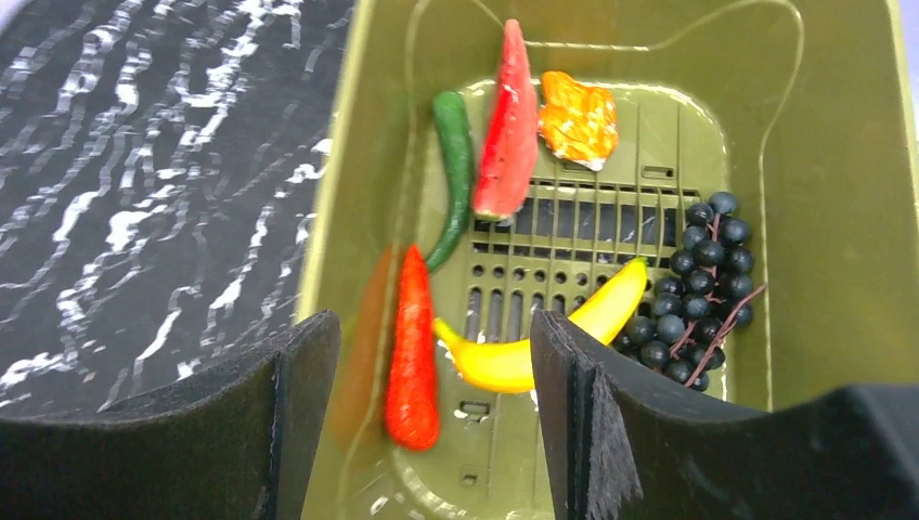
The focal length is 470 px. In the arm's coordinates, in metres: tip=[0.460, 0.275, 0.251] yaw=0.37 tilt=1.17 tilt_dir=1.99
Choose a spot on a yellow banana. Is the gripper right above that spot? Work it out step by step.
Yellow banana: at (492, 363)
Where the gripper would land: (471, 363)
Offset right in the image ≈ 0.014 m
Offset up in the image ≈ -0.001 m
Image right, in the arm's axes = (cos(yaw), sin(yaw)) = (cos(0.37), sin(0.37)) = (0.932, 0.362)
Image up, in the arm's axes = (-sin(yaw), cos(yaw)) = (-0.362, 0.932)
Move = offset right * image right + offset up * image up = 0.014 * (0.932, 0.362) + (-0.001) * (-0.362, 0.932) = (0.013, 0.004) m
Target = tip + move = (0.460, 0.275) + (0.013, 0.004) = (0.473, 0.279) m
Distance to move = sqrt(0.013^2 + 0.004^2) = 0.014 m
Lined up (within 0.02 m)? 0.014 < 0.02, so yes
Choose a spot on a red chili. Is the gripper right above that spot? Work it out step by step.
Red chili: at (413, 419)
Where the gripper would land: (471, 363)
Offset right in the image ≈ -0.040 m
Offset up in the image ≈ -0.036 m
Image right, in the arm's axes = (cos(yaw), sin(yaw)) = (cos(0.37), sin(0.37)) = (0.932, 0.362)
Image up, in the arm's axes = (-sin(yaw), cos(yaw)) = (-0.362, 0.932)
Move = offset right * image right + offset up * image up = -0.040 * (0.932, 0.362) + (-0.036) * (-0.362, 0.932) = (-0.024, -0.048) m
Target = tip + move = (0.460, 0.275) + (-0.024, -0.048) = (0.436, 0.227) m
Distance to move = sqrt((-0.024)^2 + (-0.048)^2) = 0.054 m
Lined up (within 0.02 m)? 0.054 >= 0.02, so no
